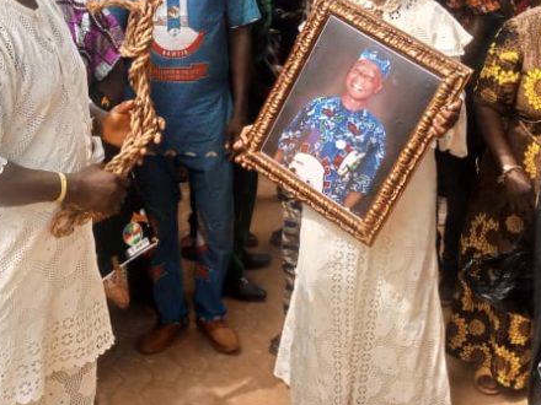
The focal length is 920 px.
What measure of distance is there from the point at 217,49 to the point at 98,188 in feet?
5.01

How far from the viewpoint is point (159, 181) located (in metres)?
4.03

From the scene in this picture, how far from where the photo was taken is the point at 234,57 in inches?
156

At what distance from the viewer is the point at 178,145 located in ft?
12.9

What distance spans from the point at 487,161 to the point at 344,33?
1.01 metres

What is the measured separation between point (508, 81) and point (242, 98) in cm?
111

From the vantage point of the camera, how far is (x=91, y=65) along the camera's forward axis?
376 centimetres

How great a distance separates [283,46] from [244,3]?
1.40 meters

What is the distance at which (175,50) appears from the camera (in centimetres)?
382

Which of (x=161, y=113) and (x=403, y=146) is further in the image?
(x=161, y=113)

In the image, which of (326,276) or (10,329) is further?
(326,276)

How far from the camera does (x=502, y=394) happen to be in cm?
404

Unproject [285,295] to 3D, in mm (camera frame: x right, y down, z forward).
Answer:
(77, 470, 4809)

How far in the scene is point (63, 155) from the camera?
255cm

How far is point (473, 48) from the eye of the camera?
178 inches

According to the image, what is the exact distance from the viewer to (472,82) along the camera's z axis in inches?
154

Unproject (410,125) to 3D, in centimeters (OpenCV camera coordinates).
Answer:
(49, -27, 326)

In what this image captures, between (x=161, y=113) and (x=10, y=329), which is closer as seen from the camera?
(x=10, y=329)

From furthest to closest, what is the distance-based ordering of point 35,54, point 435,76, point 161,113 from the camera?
point 161,113 → point 435,76 → point 35,54

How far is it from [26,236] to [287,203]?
69.7 inches

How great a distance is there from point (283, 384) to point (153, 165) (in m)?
1.09

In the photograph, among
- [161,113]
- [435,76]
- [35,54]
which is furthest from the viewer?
[161,113]

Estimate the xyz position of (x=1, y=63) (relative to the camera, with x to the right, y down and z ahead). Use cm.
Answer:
(-69, -36, 232)
